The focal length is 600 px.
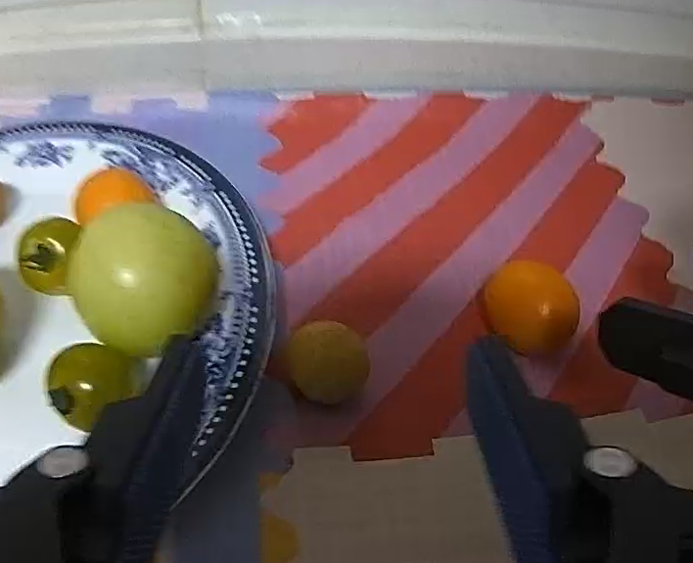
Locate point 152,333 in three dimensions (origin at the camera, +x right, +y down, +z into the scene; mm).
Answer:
(-57, 16, 172)

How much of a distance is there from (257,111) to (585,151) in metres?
0.17

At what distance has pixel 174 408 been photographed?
98 millimetres

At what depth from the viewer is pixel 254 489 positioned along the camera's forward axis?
172 mm

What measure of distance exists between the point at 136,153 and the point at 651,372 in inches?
8.72

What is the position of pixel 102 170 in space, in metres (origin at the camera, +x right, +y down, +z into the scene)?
(-0.094, -0.041, 0.216)

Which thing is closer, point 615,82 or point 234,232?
point 234,232

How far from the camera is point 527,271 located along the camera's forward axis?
0.657ft

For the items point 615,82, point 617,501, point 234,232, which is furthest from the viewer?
point 615,82

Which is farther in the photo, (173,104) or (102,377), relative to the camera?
(173,104)

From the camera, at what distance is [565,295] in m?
0.20

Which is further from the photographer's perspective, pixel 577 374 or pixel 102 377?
pixel 577 374

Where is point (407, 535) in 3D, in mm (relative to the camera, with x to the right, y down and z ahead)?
(18, 75, 165)

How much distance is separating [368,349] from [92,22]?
0.696ft

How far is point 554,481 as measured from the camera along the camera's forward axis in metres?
0.08

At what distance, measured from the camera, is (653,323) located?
0.417 ft

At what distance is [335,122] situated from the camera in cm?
28.9

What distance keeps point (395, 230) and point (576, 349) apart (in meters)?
0.09

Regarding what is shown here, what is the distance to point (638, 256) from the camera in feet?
0.80

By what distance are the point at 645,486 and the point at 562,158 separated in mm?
242

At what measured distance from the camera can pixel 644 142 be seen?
0.975ft

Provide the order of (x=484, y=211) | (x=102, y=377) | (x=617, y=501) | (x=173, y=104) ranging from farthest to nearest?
(x=173, y=104) > (x=484, y=211) > (x=102, y=377) > (x=617, y=501)

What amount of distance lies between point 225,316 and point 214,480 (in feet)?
0.18
